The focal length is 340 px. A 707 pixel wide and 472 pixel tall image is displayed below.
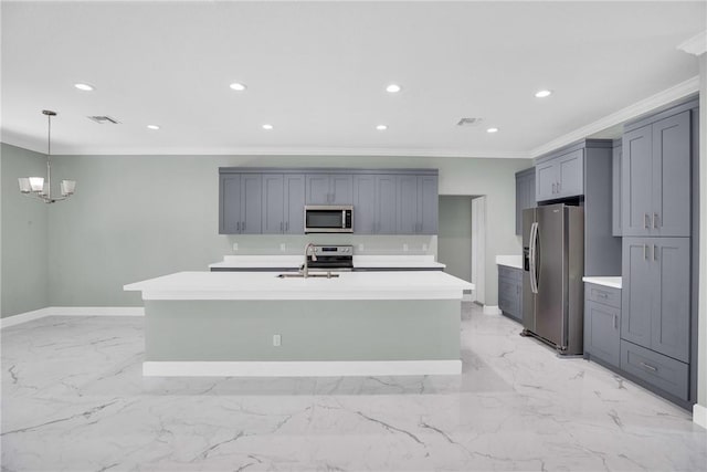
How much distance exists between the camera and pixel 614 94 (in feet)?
10.2

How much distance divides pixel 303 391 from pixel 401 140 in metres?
3.47

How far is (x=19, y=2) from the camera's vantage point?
1888 mm

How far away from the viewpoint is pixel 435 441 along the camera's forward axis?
2.09 meters

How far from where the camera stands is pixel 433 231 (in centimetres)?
510

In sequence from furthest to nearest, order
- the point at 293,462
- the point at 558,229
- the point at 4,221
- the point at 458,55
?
the point at 4,221, the point at 558,229, the point at 458,55, the point at 293,462

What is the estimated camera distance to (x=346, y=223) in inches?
196

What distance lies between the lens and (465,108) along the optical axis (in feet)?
11.5

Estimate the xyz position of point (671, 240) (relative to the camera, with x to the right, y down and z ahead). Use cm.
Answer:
(243, 3, 259)

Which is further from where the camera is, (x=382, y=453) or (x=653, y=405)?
(x=653, y=405)

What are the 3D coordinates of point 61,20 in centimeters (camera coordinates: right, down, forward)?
(-176, -130, 204)

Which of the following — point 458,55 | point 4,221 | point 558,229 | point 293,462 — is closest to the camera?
point 293,462

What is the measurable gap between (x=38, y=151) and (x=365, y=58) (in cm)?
548

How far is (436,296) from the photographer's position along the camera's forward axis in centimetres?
300

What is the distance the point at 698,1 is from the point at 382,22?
5.58 feet

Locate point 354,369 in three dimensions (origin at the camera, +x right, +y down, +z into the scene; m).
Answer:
(0.00, 1.20, 3.05)

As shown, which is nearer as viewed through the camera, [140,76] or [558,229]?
[140,76]

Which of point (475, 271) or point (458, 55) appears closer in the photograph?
point (458, 55)

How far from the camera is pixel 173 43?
228cm

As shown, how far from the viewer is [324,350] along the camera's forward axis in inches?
120

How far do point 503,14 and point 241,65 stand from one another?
1.83 meters

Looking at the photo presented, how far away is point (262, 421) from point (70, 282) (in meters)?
4.84

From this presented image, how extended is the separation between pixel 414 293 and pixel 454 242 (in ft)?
12.3
